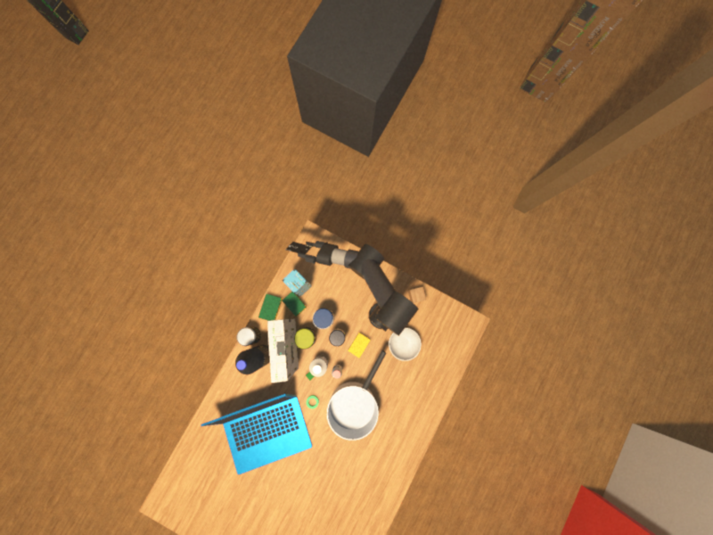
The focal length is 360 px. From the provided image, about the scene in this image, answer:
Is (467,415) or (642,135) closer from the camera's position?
(642,135)

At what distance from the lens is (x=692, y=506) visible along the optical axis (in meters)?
1.678

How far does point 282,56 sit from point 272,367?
85.75 inches

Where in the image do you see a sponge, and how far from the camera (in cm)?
(270, 308), 152.2 cm

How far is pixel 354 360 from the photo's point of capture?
1.534 metres

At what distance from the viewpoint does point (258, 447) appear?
1.466 meters

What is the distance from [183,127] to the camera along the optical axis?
2.371 meters

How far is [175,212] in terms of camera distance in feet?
7.524

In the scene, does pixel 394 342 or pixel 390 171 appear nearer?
pixel 394 342

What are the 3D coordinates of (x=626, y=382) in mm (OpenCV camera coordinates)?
(1672, 716, 2227)

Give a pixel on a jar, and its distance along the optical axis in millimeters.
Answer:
[305,338], 1430 millimeters

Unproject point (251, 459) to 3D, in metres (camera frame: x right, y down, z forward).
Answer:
(-0.426, 0.781, 1.459)

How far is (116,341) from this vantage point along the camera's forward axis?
7.145 ft

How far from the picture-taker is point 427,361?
154.2cm

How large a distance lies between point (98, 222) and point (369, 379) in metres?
2.026

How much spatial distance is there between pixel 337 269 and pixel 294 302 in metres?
0.235

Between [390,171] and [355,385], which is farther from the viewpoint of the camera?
[390,171]

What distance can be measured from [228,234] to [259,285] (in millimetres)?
390

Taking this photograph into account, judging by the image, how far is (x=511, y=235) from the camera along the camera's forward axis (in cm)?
233.3
